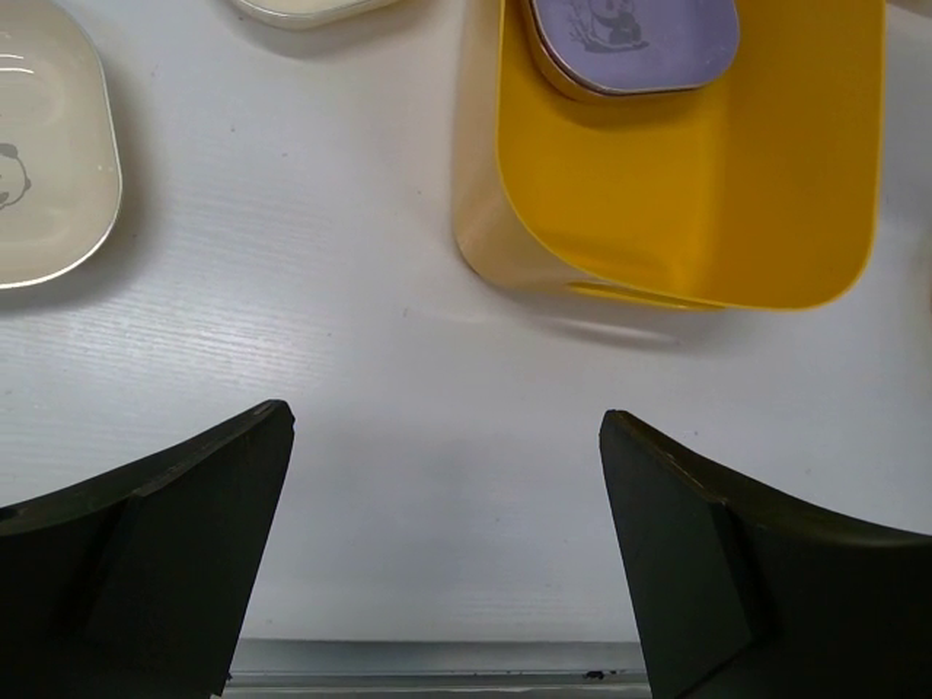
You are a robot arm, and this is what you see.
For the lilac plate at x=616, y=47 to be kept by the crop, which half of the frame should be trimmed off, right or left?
Left.
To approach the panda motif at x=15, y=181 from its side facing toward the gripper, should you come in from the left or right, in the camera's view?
Right.
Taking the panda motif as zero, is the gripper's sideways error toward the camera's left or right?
Right.
